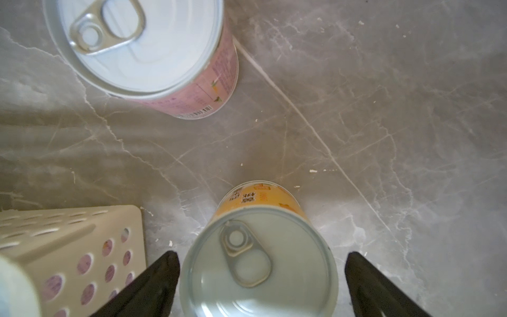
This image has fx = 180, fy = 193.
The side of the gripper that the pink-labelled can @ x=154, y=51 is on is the left.
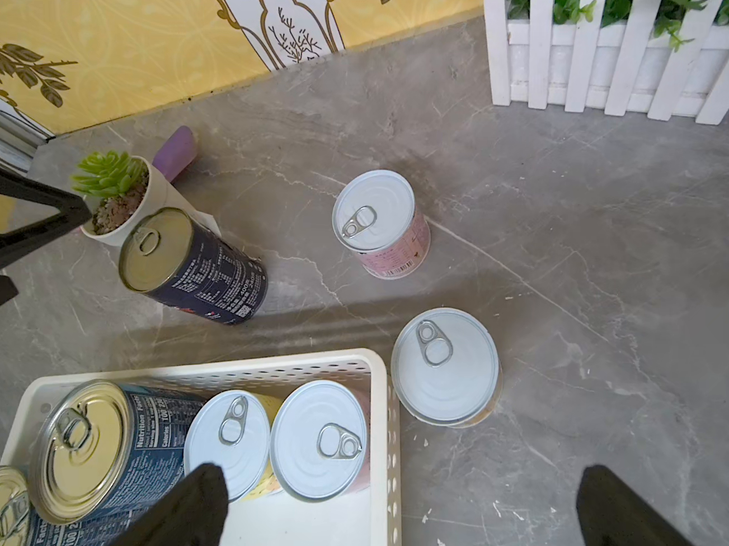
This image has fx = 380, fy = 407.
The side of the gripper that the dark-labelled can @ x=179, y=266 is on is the left.
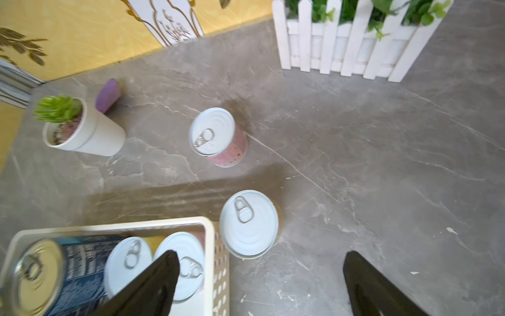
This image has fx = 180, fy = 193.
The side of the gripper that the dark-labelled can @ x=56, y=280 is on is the left.
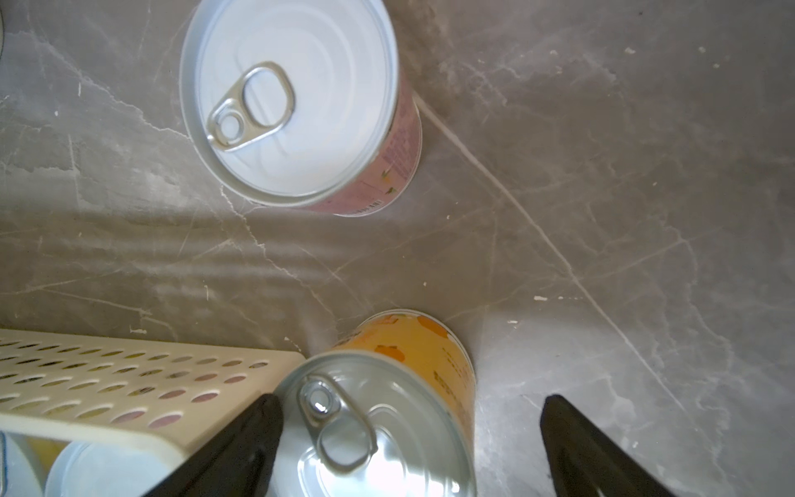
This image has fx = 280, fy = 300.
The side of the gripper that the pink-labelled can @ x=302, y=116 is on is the left.
